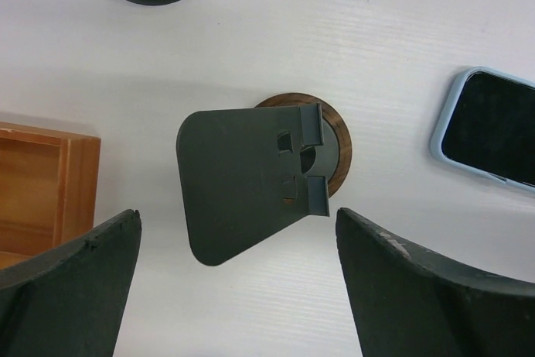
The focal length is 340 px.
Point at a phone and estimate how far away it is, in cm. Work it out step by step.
Position in the image: (499, 131)
Opposite edges: (494, 179), (527, 81)
Apparent size = √((527 - 494)² + (179 - 81)²) = 103 px
Real size ≈ 7.6 cm
Depth = focal length × real size / apparent size = 340 × 7.6 / 103 = 25.1 cm
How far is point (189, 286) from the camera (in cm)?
28.7
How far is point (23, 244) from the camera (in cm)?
25.6
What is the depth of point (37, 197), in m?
0.276
